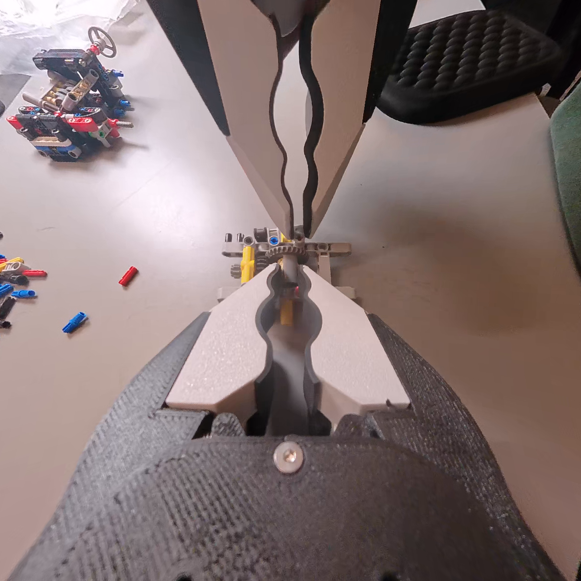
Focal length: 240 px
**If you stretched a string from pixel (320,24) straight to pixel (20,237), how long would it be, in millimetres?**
269 millimetres.

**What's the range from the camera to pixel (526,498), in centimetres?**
11.8 centimetres.

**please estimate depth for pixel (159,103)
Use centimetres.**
26.8 centimetres.

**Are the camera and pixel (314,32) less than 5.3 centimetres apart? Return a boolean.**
False

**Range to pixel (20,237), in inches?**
8.0 inches.

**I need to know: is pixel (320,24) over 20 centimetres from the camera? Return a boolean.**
False

